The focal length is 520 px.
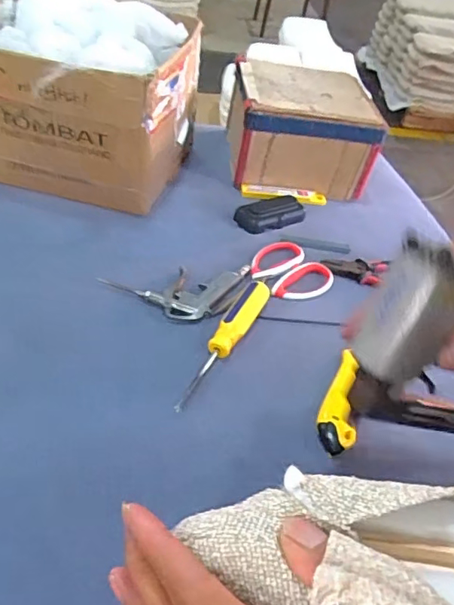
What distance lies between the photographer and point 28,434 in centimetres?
45.8

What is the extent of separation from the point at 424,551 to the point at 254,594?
3.21 inches

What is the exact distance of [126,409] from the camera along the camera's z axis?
0.500 metres

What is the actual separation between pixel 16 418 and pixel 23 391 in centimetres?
3.0

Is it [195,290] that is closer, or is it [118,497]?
[118,497]

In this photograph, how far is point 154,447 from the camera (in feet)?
1.563

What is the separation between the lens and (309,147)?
0.796 m

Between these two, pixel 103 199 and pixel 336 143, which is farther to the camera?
pixel 336 143

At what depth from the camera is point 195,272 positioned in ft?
2.131

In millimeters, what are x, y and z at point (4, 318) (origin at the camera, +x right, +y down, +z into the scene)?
(-243, 18, 544)

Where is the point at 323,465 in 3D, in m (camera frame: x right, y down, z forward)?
(0.088, 0.153, 0.492)

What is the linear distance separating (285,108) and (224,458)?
20.68 inches

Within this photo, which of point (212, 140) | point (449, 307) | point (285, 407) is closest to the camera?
point (449, 307)

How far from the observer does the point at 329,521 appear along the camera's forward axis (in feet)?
0.715

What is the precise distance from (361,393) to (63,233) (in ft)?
1.461

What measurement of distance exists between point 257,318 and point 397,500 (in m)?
0.395

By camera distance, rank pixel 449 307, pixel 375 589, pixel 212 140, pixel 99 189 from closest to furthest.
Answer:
pixel 375 589, pixel 449 307, pixel 99 189, pixel 212 140

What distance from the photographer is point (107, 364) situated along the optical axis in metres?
0.538

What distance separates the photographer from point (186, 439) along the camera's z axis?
0.486 m

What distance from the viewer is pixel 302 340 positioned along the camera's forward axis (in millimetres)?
611

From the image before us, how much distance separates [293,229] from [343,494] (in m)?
0.580

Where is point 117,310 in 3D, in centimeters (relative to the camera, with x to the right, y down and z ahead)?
(-12.9, 0.9, 59.1)
